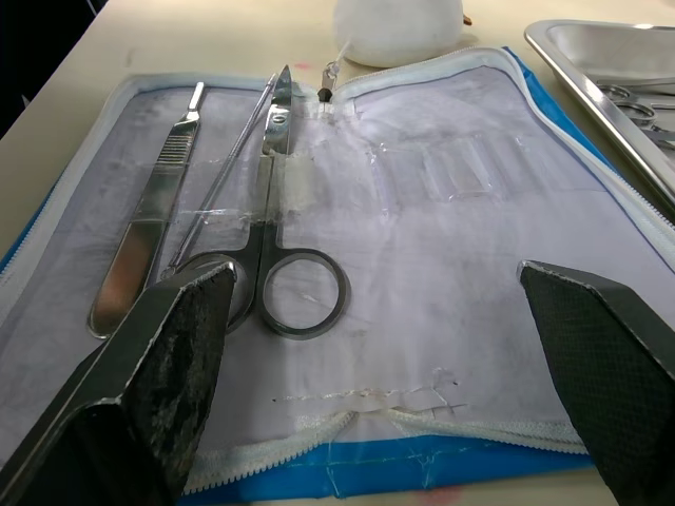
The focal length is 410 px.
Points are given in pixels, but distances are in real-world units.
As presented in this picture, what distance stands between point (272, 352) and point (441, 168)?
0.080m

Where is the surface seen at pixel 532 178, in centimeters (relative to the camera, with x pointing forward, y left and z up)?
(12.9, -6.1, 2.1)

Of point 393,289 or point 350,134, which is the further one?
point 350,134

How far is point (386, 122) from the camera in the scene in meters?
0.153

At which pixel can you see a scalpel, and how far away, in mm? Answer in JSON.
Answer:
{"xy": [149, 227], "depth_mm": 115}

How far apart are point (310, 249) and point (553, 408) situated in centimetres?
6.7

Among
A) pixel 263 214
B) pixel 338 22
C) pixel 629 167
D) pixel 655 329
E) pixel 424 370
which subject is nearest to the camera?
pixel 655 329

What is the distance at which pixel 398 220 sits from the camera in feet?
0.389

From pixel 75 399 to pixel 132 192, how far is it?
8.2 cm

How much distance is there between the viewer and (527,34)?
0.670 feet

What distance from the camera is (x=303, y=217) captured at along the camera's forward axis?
12.0 centimetres

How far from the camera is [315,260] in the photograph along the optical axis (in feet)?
0.362

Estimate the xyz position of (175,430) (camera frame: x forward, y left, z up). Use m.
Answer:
(0.067, 0.027, -0.030)

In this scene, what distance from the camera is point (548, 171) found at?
0.429 ft

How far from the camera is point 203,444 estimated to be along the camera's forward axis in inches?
3.12

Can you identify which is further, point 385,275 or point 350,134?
point 350,134

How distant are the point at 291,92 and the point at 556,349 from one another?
0.426 feet

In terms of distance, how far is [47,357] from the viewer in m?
0.084
